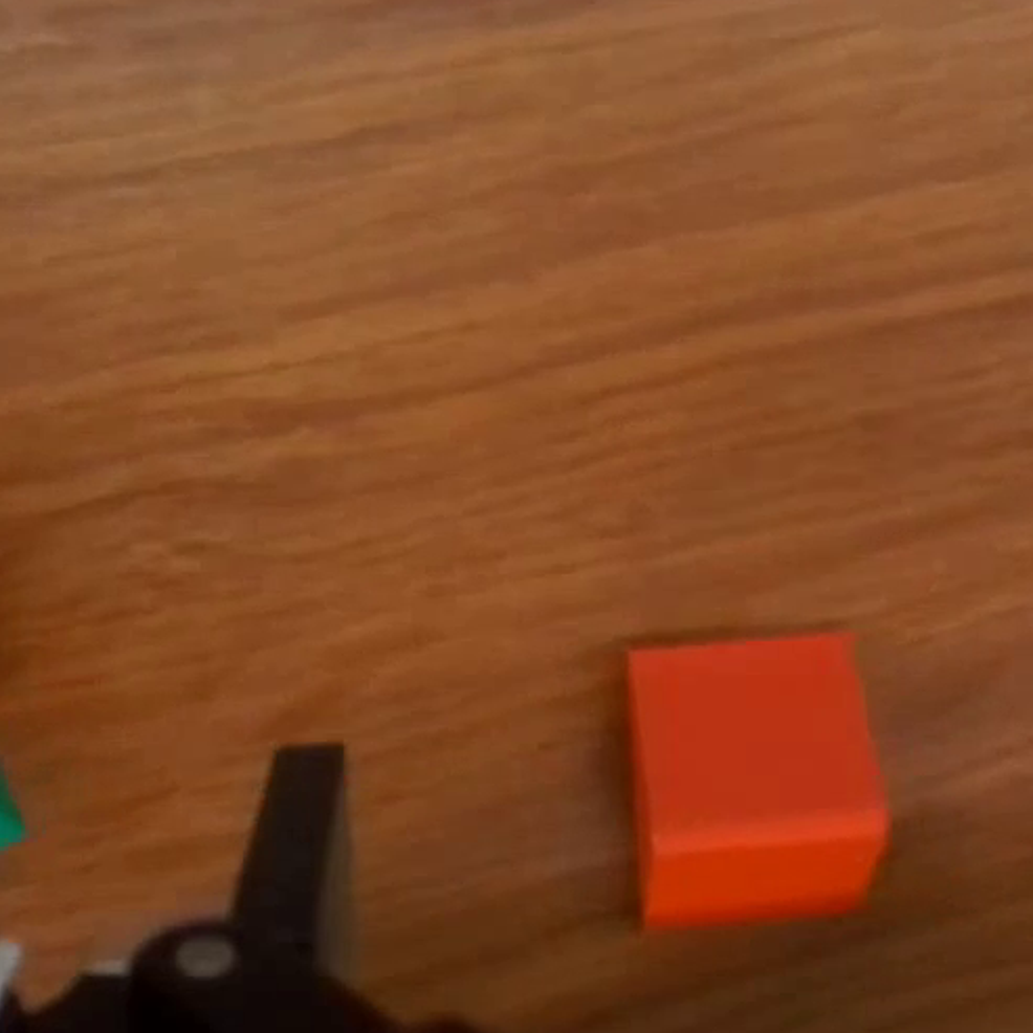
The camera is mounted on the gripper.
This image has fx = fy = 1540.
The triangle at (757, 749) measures 3 cm across.
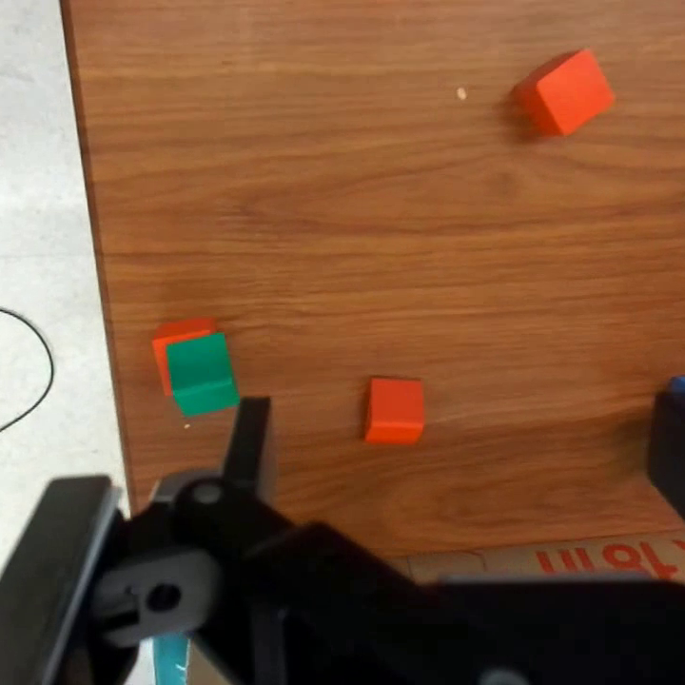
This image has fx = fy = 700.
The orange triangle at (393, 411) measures 3 cm across.
